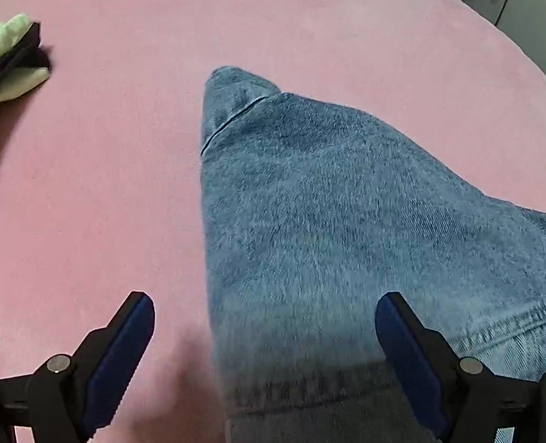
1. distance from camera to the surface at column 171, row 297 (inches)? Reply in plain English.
The depth of the surface at column 171, row 297 is 7.0 inches.
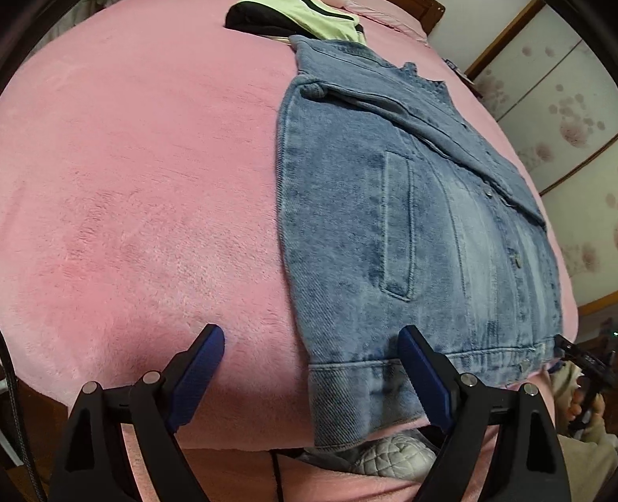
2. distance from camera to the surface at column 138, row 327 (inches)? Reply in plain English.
The depth of the surface at column 138, row 327 is 3.8 inches.
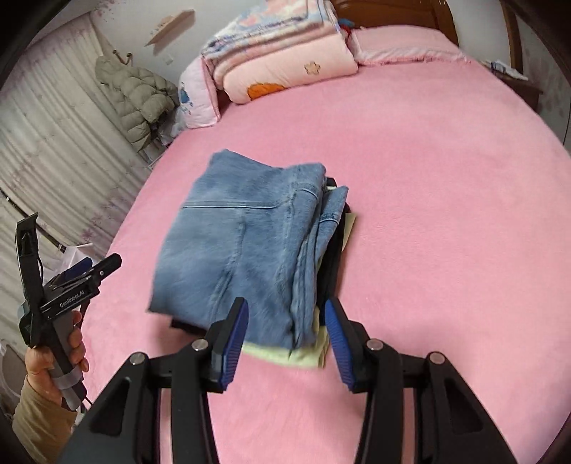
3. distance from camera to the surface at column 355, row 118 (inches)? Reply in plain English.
The depth of the surface at column 355, row 118 is 19.0 inches.
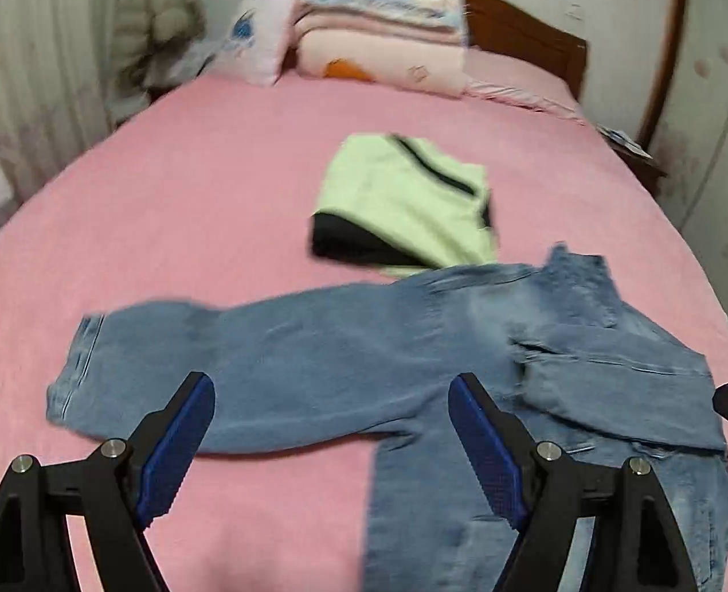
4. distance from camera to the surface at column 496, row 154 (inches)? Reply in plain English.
The depth of the surface at column 496, row 154 is 33.3 inches.
